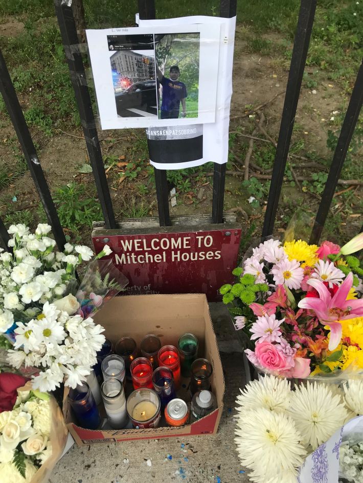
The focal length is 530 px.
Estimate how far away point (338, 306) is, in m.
1.271
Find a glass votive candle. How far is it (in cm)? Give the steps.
Position in the image: (114, 403)
Edge pixels: (110, 379), (119, 429)
Size in pixels = √((119 − 110)² + (429 − 379)²) = 51 px
Real size ≈ 14.0 cm
Distance from the camera = focal length × real size / size in pixels = 530 × 14.0 / 51 = 145.5 cm
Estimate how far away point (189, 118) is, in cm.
133.0
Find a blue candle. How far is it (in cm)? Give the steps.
Position in the image: (84, 407)
Edge pixels: (77, 386), (92, 429)
Size in pixels = √((92 − 77)² + (429 − 386)²) = 46 px
Real size ≈ 12.4 cm
Distance from the camera = focal length × real size / size in pixels = 530 × 12.4 / 46 = 142.9 cm
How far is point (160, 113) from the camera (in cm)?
131.3
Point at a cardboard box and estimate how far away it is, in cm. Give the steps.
Position in the image: (169, 332)
Edge pixels: (129, 439), (177, 295)
Size in pixels = √((177 − 129)² + (439 − 295)²) = 152 px
Real size ≈ 45.9 cm
Distance from the camera = focal length × real size / size in pixels = 530 × 45.9 / 152 = 160.0 cm
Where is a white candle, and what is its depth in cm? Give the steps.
Position in the image: (94, 387)
Edge pixels: (91, 370), (98, 404)
Size in pixels = √((98 − 91)² + (404 − 370)²) = 35 px
Real size ≈ 9.9 cm
Distance from the camera = focal length × real size / size in pixels = 530 × 9.9 / 35 = 149.9 cm
